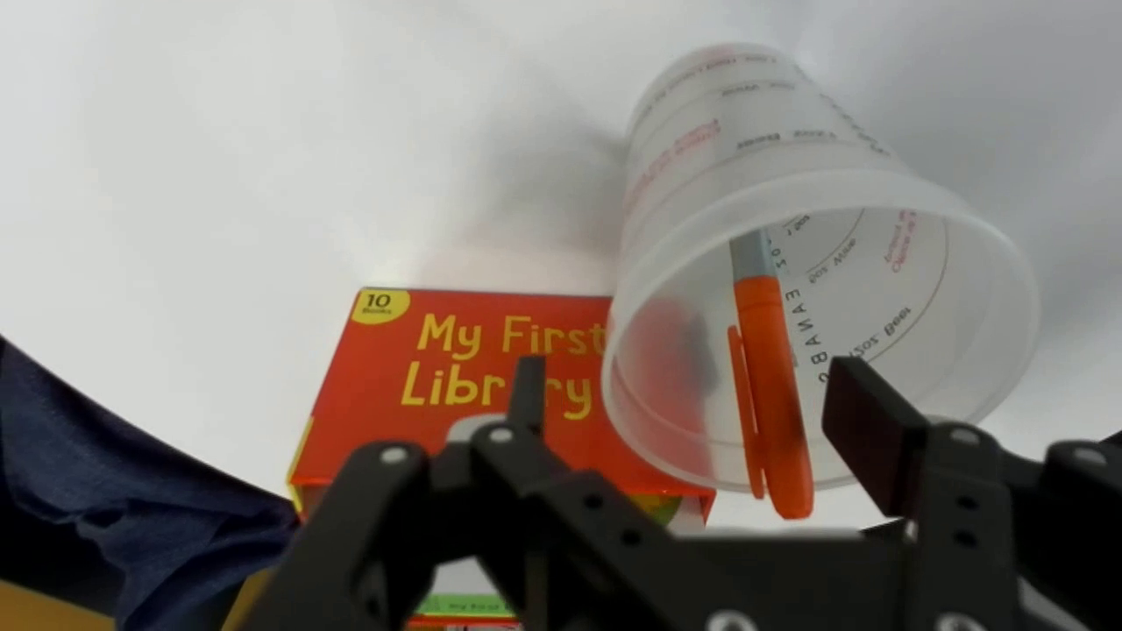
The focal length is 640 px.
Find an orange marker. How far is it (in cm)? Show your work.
Position in the image: (777, 452)
Opposite edges: (735, 381), (793, 372)
Apparent size = √((793 - 735)² + (381 - 372)²) = 59 px
True size ≈ 1.6 cm
Depth = focal length × true size / apparent size = 640 × 1.6 / 59 = 17.4 cm
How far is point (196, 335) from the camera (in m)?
0.293
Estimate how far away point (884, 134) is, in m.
0.228
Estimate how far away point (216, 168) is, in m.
0.236
